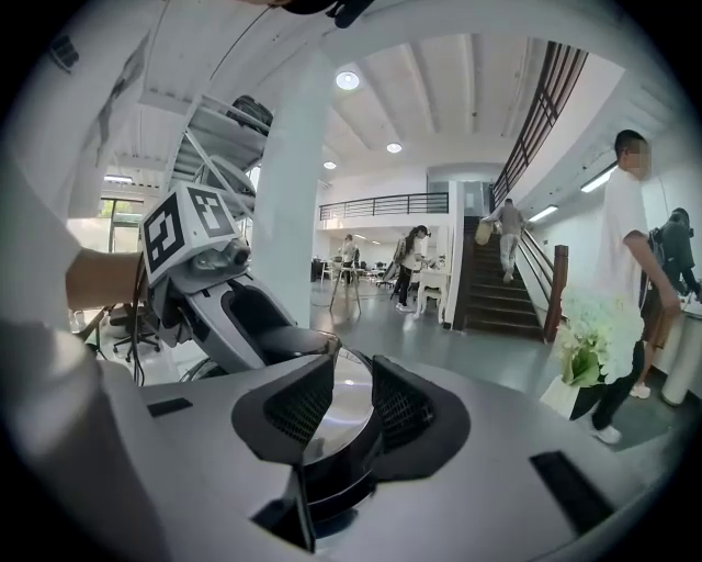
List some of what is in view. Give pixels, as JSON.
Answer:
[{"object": "black side handle", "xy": [328, 467]}]

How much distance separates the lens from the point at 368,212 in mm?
6777

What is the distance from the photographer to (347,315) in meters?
2.625

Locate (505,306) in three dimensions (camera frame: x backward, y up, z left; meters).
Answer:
(-2.003, -0.508, -2.348)

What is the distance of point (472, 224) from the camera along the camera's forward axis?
15.041 ft

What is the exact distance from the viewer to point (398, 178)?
6211 mm

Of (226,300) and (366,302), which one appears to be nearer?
(226,300)

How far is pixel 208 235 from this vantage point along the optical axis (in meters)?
0.113

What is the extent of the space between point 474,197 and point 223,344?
785.9 centimetres

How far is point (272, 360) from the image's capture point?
12.3cm

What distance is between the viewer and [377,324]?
2.315 m

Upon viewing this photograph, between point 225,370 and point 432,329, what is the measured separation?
7.961 ft

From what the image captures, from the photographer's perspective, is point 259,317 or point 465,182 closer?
point 259,317

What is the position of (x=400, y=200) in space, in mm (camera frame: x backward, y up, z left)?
(-6244, 2971, -1942)

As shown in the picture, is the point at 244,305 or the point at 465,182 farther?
the point at 465,182

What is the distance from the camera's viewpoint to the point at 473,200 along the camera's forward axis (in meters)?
5.409

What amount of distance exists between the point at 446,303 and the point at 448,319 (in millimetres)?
273

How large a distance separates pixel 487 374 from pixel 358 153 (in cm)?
853.6
